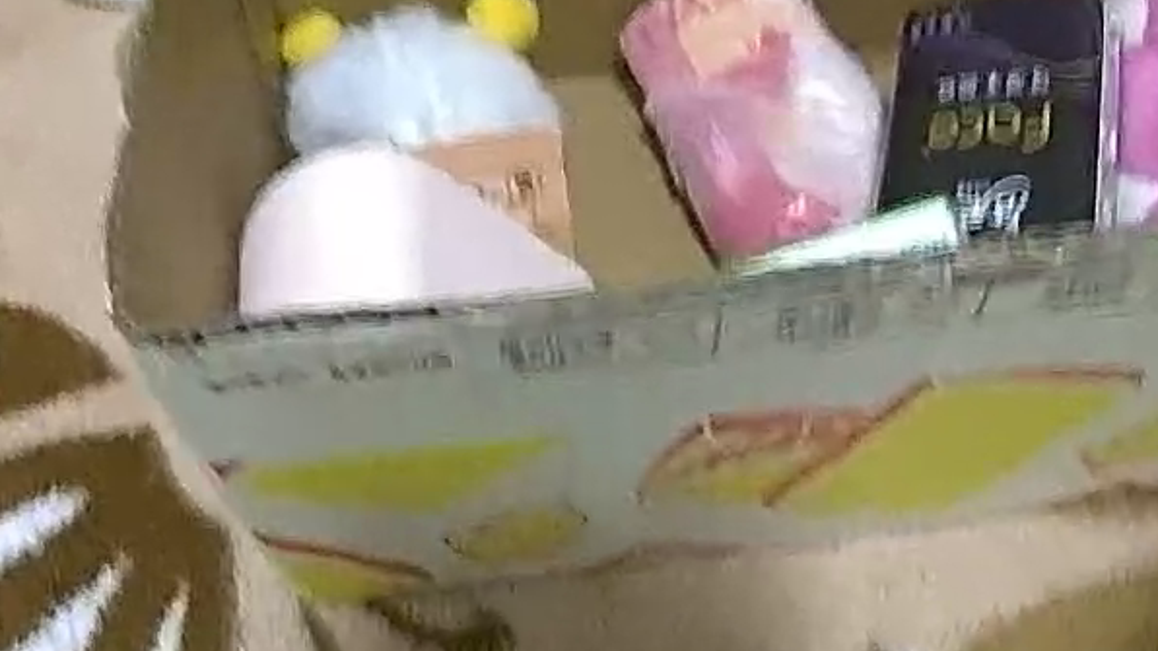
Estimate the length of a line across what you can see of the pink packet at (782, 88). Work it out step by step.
True size ≈ 5.0 cm
Edge pixels: (661, 151), (852, 53)
Apparent size = √((852 - 661)² + (151 - 53)²) = 215 px
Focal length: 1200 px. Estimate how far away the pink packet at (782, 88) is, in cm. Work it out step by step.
Distance = focal length · true size / apparent size = 1200 · 5.0 / 215 = 27.9 cm
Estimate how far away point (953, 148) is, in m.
0.223
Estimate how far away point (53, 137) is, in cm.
31.7
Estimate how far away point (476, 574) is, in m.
0.240
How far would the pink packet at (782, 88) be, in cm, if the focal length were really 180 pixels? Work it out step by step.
Distance = focal length · true size / apparent size = 180 · 5.0 / 215 = 4.2 cm
